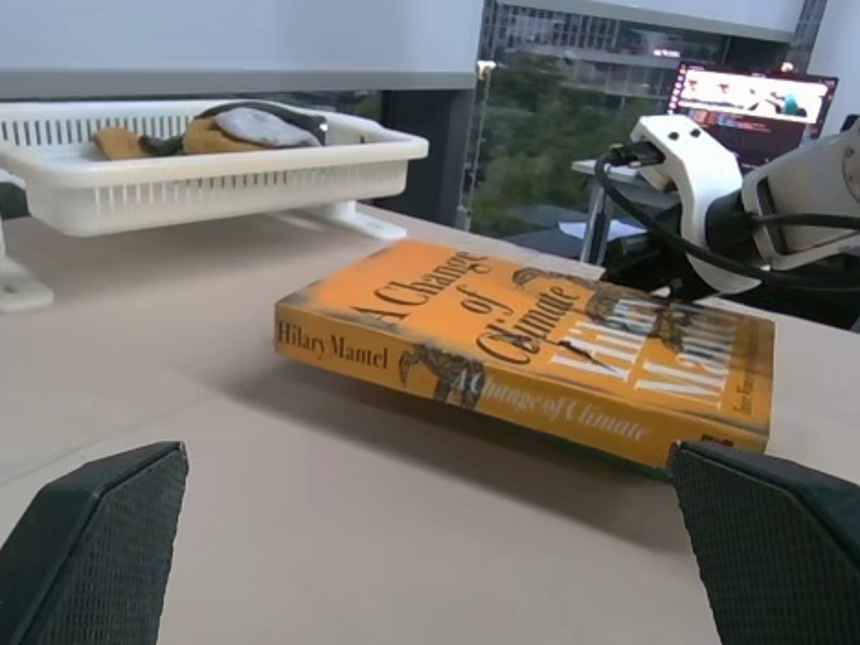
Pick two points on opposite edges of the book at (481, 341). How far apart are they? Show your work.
Real size ≈ 24.2 cm
Endpoints: (285, 298), (771, 407)
Apparent size = √((771 − 285)² + (407 − 298)²) = 498 px
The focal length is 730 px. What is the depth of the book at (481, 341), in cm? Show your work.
Depth = focal length × real size / apparent size = 730 × 24.2 / 498 = 35.5 cm
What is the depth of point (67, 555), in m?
0.067
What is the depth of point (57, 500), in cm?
7.7
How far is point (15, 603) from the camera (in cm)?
6.3
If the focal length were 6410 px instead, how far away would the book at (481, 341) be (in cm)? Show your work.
Depth = focal length × real size / apparent size = 6410 × 24.2 / 498 = 311.5 cm
